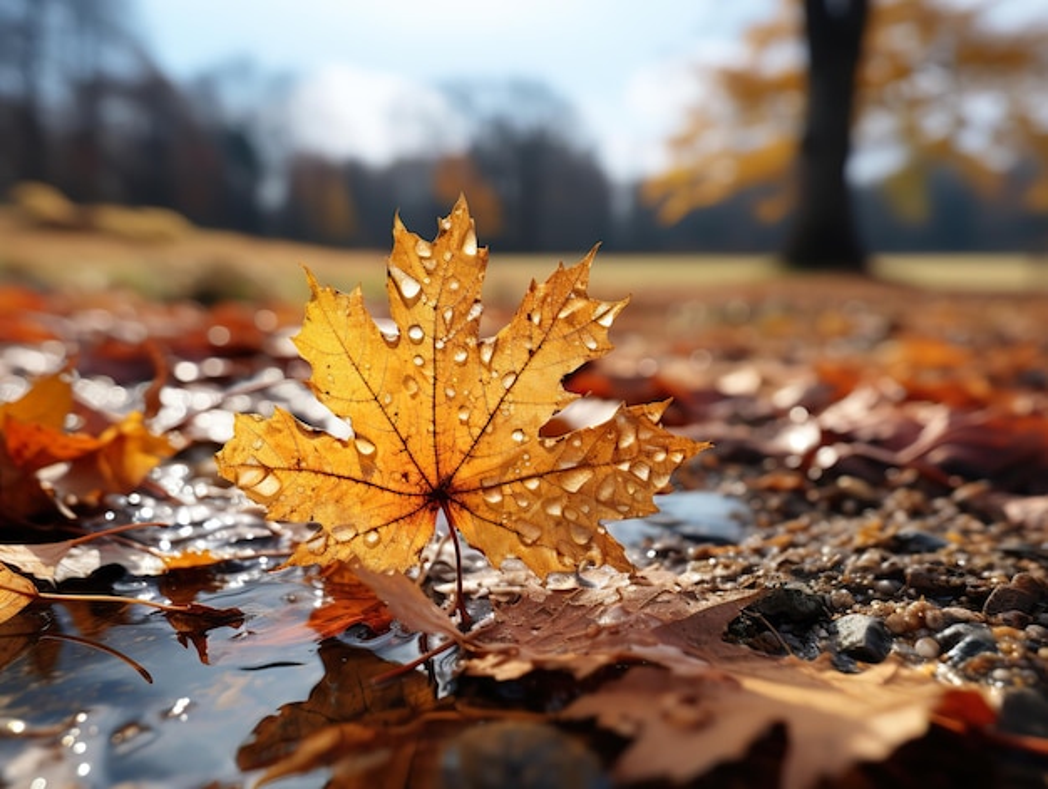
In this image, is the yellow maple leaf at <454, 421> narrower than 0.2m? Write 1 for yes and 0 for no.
1
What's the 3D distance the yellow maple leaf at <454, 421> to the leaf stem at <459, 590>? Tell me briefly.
Approximately 0.034m.
